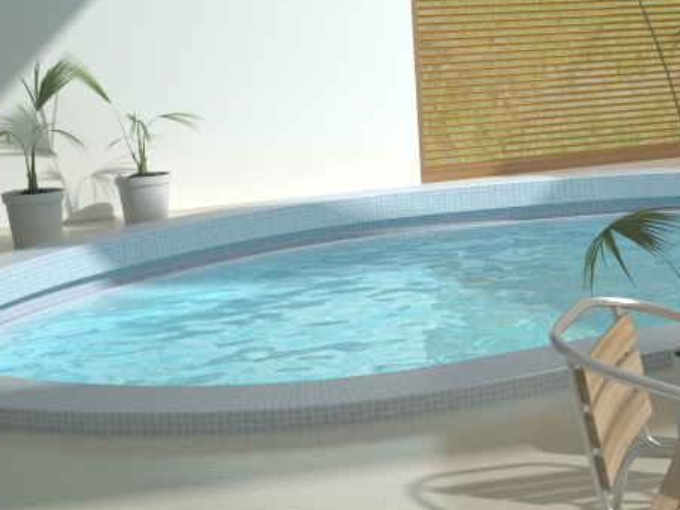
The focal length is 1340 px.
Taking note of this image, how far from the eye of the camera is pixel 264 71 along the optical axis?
10.9 meters

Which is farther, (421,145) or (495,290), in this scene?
(421,145)

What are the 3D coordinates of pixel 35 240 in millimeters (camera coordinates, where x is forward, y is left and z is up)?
(9411, 2055, 95)

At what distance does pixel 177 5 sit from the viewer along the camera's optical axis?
10.6 m

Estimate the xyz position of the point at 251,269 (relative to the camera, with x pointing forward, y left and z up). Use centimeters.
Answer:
(952, 61, -10)

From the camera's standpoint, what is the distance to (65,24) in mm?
10343

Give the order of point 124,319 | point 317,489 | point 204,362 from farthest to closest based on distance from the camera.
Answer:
point 124,319, point 204,362, point 317,489

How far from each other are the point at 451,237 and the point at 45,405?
5.71 meters

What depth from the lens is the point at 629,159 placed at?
12392 mm

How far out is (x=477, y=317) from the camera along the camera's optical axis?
748 centimetres

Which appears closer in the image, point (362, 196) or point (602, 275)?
point (602, 275)

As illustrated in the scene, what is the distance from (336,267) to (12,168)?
2.71 meters

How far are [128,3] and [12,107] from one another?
117 cm

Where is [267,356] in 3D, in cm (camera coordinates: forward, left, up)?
(692, 36, -52)

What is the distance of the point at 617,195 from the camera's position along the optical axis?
431 inches

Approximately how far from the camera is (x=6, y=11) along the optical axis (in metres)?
10.2

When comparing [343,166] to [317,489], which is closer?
[317,489]

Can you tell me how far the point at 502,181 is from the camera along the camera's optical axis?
1088 cm

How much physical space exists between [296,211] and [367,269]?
1213 millimetres

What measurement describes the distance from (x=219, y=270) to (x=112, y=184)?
155cm

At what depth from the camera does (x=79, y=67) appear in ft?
34.2

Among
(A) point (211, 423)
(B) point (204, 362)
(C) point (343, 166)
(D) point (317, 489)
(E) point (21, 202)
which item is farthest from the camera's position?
(C) point (343, 166)

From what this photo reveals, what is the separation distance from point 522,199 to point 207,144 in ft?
8.42
